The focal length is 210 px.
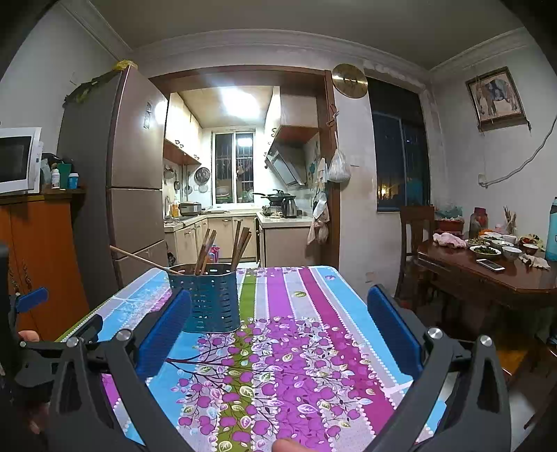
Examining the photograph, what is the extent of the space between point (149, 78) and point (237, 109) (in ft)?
5.450

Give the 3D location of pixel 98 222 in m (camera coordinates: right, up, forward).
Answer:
(-0.912, 0.037, 0.784)

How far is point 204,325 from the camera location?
41.4 centimetres

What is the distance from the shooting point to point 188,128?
253.3cm

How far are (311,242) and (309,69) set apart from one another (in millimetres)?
1527

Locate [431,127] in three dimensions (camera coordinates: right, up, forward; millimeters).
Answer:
(1679, 1144, 1720)

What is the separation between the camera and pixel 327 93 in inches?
58.60

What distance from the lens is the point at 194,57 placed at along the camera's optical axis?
50.23 inches

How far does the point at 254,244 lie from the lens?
330.1cm

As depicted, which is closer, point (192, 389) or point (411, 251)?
point (192, 389)

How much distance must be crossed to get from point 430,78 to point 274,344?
9.394 feet

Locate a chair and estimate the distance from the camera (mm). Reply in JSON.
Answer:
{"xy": [414, 236], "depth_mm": 1729}

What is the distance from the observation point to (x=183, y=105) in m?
2.202

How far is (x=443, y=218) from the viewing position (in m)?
1.610

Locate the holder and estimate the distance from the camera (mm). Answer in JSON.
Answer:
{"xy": [208, 298], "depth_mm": 402}

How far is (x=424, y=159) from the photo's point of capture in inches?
72.51

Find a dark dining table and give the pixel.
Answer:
(487,271)

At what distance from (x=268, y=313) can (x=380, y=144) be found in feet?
5.895

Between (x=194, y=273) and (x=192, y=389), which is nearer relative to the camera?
(x=192, y=389)

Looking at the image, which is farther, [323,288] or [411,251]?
[411,251]
